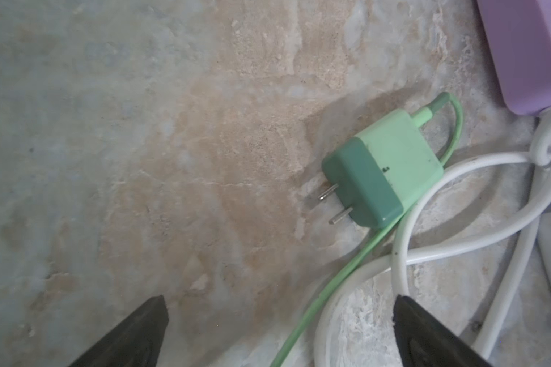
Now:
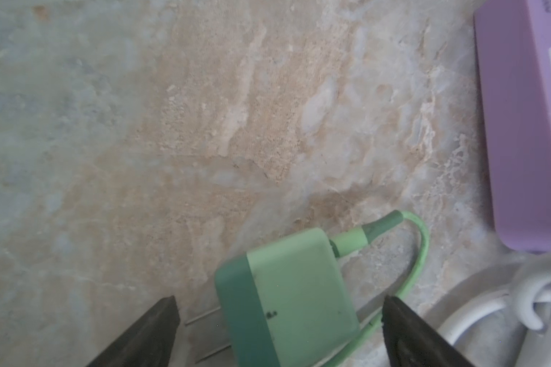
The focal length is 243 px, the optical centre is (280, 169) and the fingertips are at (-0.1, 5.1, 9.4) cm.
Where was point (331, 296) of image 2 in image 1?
[421, 151]
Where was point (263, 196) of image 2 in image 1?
[330, 102]
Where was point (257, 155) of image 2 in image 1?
[317, 71]
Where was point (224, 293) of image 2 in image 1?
[348, 162]
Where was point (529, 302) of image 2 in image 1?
[547, 142]
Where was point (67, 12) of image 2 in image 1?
out of view
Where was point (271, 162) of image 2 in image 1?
[329, 75]
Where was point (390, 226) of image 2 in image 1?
[441, 105]
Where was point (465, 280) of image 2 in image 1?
[487, 145]
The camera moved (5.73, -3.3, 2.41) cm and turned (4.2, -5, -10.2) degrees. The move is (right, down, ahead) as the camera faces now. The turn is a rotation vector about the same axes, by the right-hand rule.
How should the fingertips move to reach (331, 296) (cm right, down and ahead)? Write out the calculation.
Same point in image 1: (421, 151)
Lens distortion: small
Without the rotation = (421, 151) rotated by (-4.2, 5, 10.2) degrees = (450, 197)
Shift in x = 450 - 331 = 119 px
Pixels from centre = 450 - 280 = 170 px
Depth = (focal length * move right - pixels from centre * move ahead) / shift = (243 * 5.73 - 170 * 2.41) / 119 = (1392.39 - 409.7) / 119 = 982.69 / 119 = 8.3 cm
Right of the camera ~ 1.7 cm
Down from the camera ~ 4.0 cm
From the fingertips = (right, down, depth) - fingertips = (1.7, 4.0, 8.3) - (-0.1, 5.1, 9.4) = (1.8, -1.1, -1.1) cm
Between the fingers? maybe
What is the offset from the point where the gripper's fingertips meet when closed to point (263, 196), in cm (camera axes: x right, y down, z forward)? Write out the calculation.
Same point in image 1: (330, 102)
Lens distortion: small
Without the rotation = (330, 102) rotated by (-4.2, 5, 10.2) degrees = (361, 131)
Shift in x = 361 - 263 = 98 px
Pixels from centre = 361 - 280 = 81 px
Depth = (focal length * move right - pixels from centre * move ahead) / shift = (243 * 5.73 - 81 * 2.41) / 98 = (1392.39 - 195.21) / 98 = 1197.18 / 98 = 12.2 cm
Right of the camera ~ -0.8 cm
Down from the camera ~ 1.2 cm
From the fingertips = (right, down, depth) - fingertips = (-0.8, 1.2, 12.2) - (-0.1, 5.1, 9.4) = (-0.7, -3.9, 2.8) cm
Between the fingers? no
